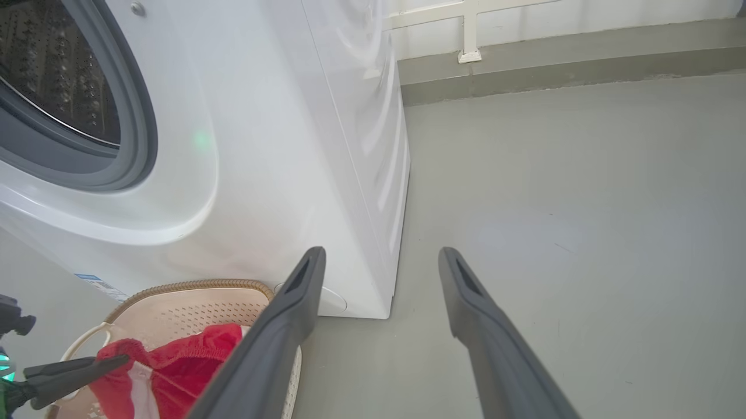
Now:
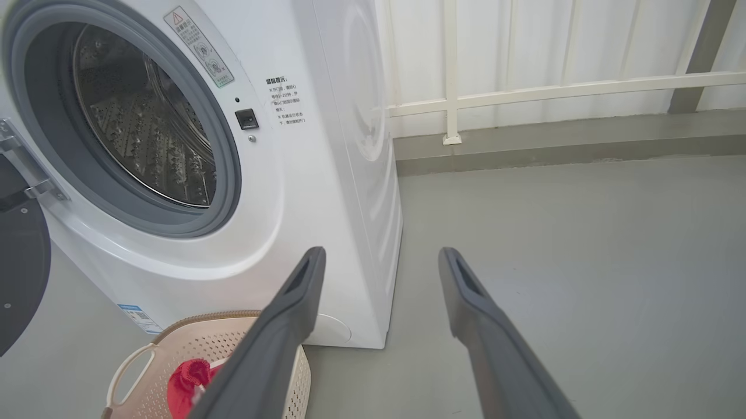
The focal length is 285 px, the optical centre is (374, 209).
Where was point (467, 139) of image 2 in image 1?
[488, 55]
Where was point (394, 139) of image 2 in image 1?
[398, 61]
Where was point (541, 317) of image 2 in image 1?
[588, 274]
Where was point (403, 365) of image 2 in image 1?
[413, 337]
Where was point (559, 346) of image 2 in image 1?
[613, 312]
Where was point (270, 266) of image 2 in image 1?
[224, 225]
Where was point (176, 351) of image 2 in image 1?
[139, 328]
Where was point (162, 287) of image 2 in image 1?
[107, 254]
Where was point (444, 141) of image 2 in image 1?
[460, 58]
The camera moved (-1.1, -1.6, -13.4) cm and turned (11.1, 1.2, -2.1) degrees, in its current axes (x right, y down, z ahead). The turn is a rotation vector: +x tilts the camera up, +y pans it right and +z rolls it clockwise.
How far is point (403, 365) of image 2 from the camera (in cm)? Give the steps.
Same point in image 1: (413, 337)
Lens distortion: small
Corrected for the turn = (413, 337) rotated by (-11.1, -1.2, 2.1) degrees = (405, 412)
Parallax in y = 412 − 365 = 47 px
Pixels from centre = 412 − 209 = 203 px
Depth = (focal length × move down − pixels from centre × move ahead) ÷ parallax = (285 × (-1.6) − 203 × (-13.4)) ÷ 47 = (-456 − (-2720.2)) ÷ 47 = 2264.2 ÷ 47 = 48.2 cm
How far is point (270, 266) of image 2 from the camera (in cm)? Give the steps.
Same point in image 1: (224, 225)
Lens distortion: small
Corrected for the turn = (224, 225) rotated by (-11.1, -1.2, 2.1) degrees = (210, 276)
Parallax in x = 210 − 270 = -60 px
Pixels from centre = 210 − 374 = -164 px
Depth = (focal length × move right − pixels from centre × move ahead) ÷ parallax = (285 × (-1.1) − (-164) × (-13.4)) ÷ (-60) = (-313.5 − 2197.6) ÷ (-60) = -2511.1 ÷ (-60) = 41.9 cm
